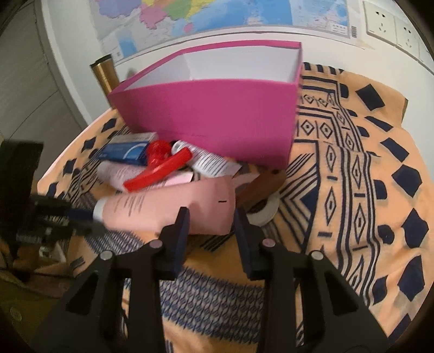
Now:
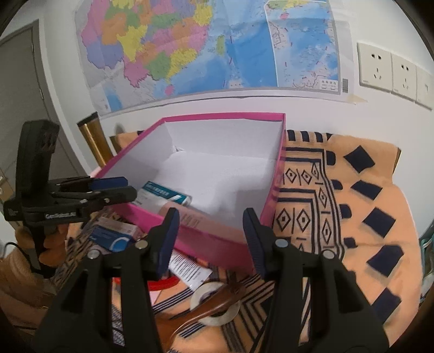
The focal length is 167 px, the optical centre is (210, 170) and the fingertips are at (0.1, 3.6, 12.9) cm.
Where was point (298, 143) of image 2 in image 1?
[313, 73]
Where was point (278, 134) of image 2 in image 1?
[296, 60]
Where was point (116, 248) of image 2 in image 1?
[130, 155]
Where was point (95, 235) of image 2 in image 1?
[105, 152]
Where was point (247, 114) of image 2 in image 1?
[265, 42]
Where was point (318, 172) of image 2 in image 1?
[333, 101]
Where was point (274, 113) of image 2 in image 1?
[291, 42]
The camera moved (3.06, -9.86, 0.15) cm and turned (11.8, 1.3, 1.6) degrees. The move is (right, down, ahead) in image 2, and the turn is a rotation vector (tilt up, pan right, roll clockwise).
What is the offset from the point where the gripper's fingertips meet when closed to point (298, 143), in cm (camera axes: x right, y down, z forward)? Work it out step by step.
In image 1: (313, 73)
Lens distortion: too large to triangulate
Estimated depth: about 29.5 cm
Right of the camera: about 17.4 cm
Down from the camera: about -5.3 cm
Offset = (right, down, depth) - fingertips = (17.4, -5.3, 29.5) - (0.1, 3.6, 12.9) = (17.3, -8.9, 16.6) cm
Between the fingers? no
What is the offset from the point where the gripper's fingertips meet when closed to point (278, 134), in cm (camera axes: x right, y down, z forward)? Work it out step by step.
In image 1: (296, 60)
Lens distortion: too large to triangulate
Estimated depth: about 28.7 cm
Right of the camera: about 12.7 cm
Down from the camera: about -6.6 cm
Offset = (right, down, depth) - fingertips = (12.7, -6.6, 28.7) - (0.1, 3.6, 12.9) = (12.6, -10.2, 15.8) cm
Between the fingers? no
